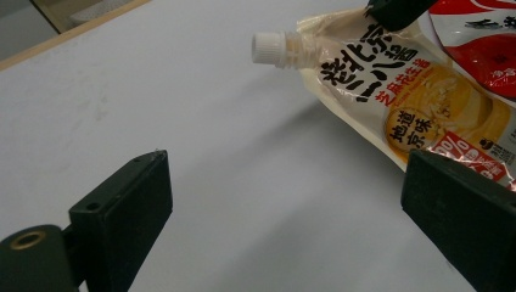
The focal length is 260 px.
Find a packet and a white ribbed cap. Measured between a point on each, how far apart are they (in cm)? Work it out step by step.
Packet: pixel (379, 74), depth ~ 15.4 cm
White ribbed cap: pixel (269, 41), depth ~ 14.6 cm
Gap across the image ~ 6.7 cm
Depth gap = 15.4 - 14.6 = 0.8 cm
Distance = sqrt(gap across the image**2 + depth gap**2) = sqrt(6.7**2 + 0.8**2) = 6.7 cm
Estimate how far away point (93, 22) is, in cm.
40.6
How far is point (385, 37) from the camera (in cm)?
15.8
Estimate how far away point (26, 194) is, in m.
0.197
